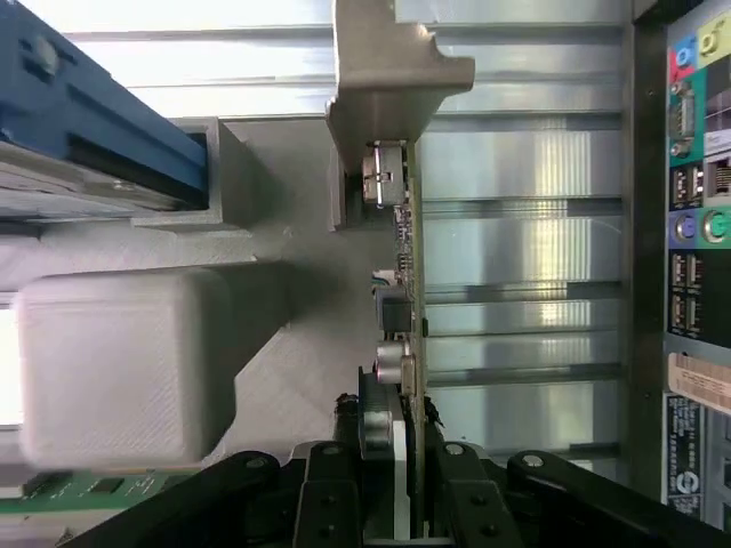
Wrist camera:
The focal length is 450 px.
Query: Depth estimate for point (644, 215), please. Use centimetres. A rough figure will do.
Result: 19 centimetres.
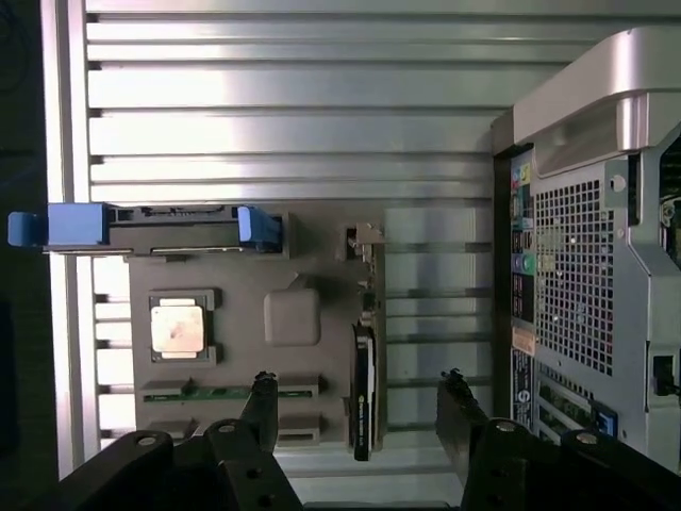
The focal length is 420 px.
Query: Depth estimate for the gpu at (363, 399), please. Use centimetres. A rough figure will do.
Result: 29 centimetres.
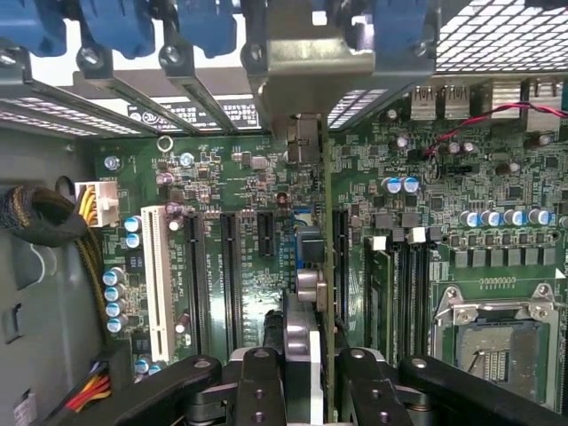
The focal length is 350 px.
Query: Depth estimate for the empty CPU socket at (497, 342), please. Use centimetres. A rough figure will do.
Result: 21 centimetres.
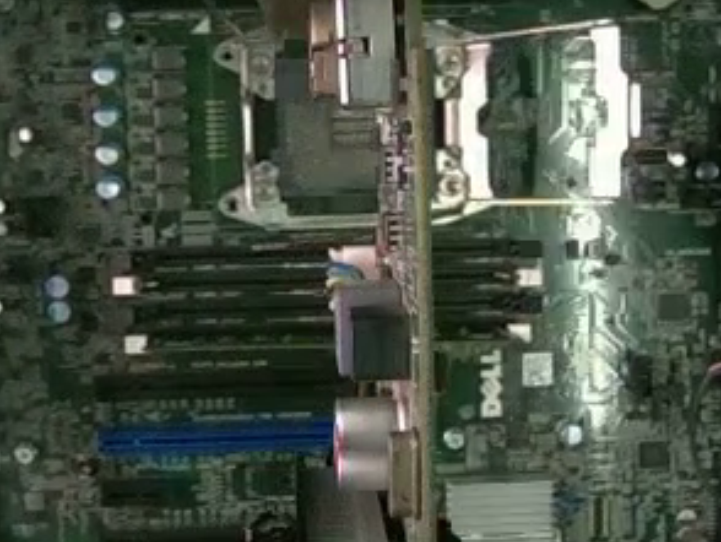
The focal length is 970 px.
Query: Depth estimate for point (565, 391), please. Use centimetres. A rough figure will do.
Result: 38 centimetres.
